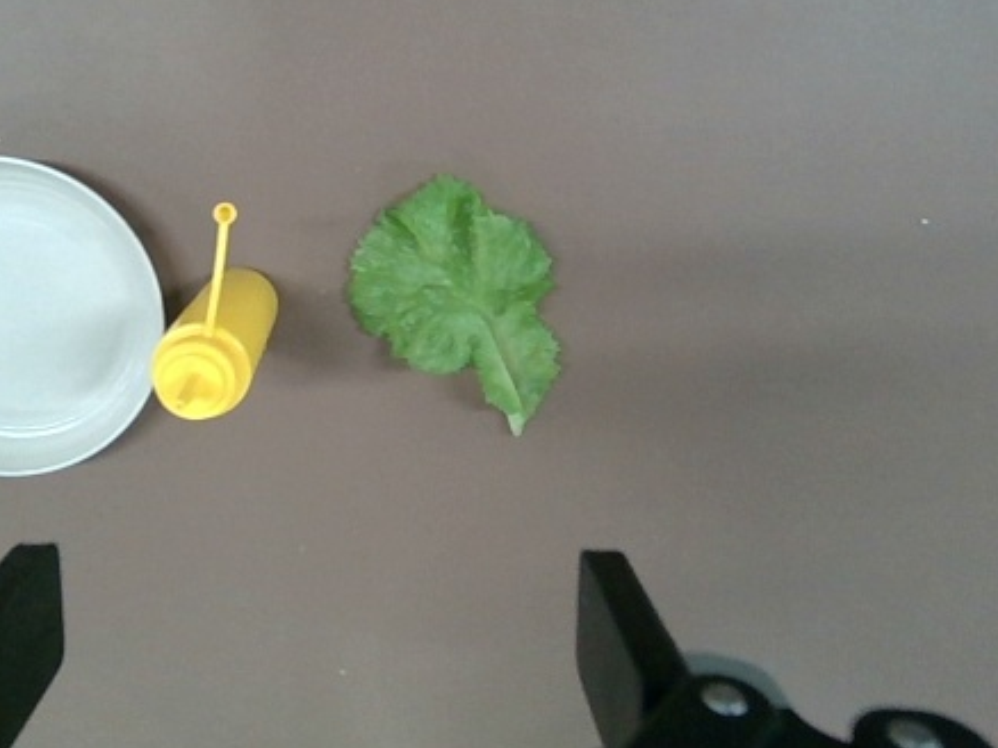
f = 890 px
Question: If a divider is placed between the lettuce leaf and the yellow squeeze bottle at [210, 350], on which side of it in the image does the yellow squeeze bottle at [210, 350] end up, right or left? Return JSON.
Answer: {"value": "left"}

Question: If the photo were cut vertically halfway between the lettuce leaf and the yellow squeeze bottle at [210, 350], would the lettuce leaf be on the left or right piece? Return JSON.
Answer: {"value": "right"}

